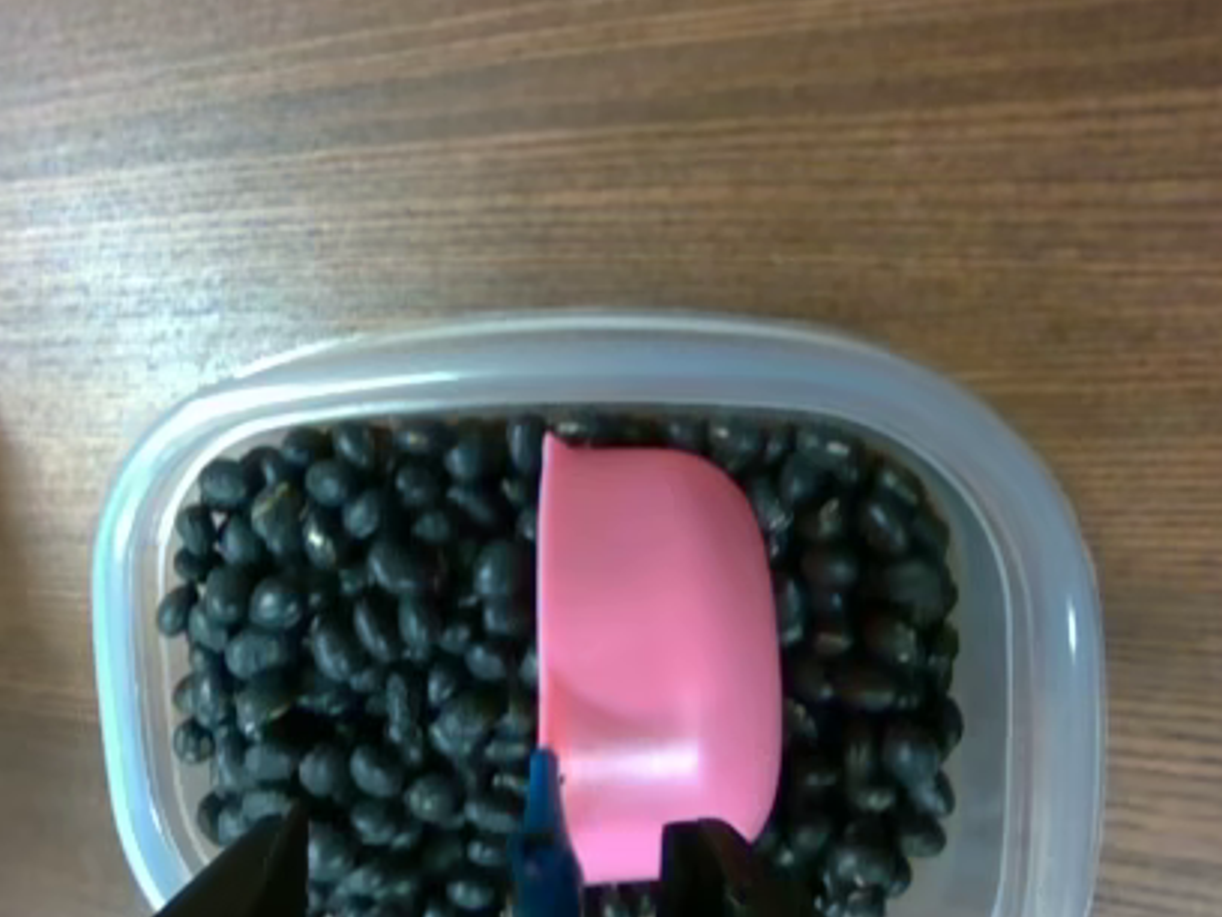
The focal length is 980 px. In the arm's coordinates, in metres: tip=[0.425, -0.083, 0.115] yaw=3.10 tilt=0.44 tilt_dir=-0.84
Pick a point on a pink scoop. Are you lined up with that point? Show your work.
Pink scoop: at (657, 582)
Where the gripper would land: (595, 719)
Error right in the picture: about 0.006 m
Error up in the picture: about 0.017 m
Picture right, in the arm's axes = (cos(yaw), sin(yaw)) = (cos(3.10), sin(3.10)) = (-0.999, 0.042)
Picture up, in the arm's axes = (-sin(yaw), cos(yaw)) = (-0.042, -0.999)
Move = error right * picture right + error up * picture up = 0.006 * (-0.999, 0.042) + 0.017 * (-0.042, -0.999) = (-0.007, -0.017) m
New position = tip + move = (0.425, -0.083) + (-0.007, -0.017) = (0.418, -0.100) m
Length of the move = sqrt((-0.007)^2 + (-0.017)^2) = 0.018 m
Lined up (within 0.02 m)? 0.018 < 0.02, so yes
